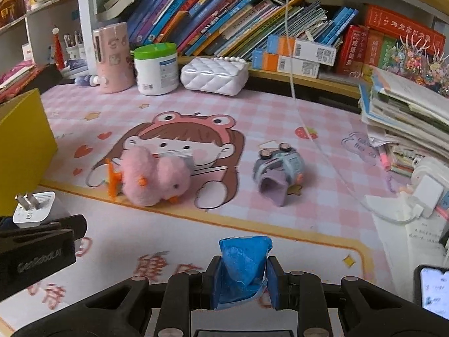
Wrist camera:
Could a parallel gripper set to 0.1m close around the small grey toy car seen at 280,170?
Yes.
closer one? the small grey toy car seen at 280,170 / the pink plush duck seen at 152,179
The pink plush duck.
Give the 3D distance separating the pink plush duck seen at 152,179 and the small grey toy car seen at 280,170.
0.138m.
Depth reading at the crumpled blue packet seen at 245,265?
0.135m.
